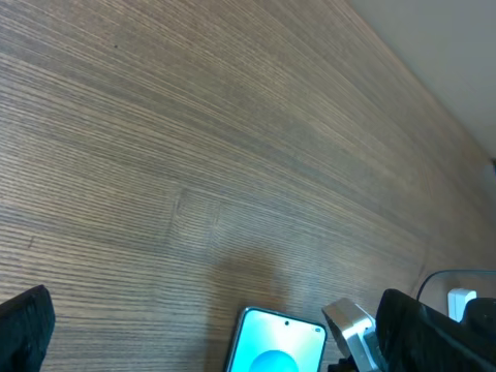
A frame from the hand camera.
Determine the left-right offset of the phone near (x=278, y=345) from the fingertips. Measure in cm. Right: 4.9 cm
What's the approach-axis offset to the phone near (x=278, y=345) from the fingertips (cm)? Approximately 12.1 cm
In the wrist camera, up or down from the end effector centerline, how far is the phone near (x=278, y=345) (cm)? Down: 16.9 cm
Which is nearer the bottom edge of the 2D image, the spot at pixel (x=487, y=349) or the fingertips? The spot at pixel (x=487, y=349)
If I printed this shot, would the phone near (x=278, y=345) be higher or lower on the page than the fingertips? Lower
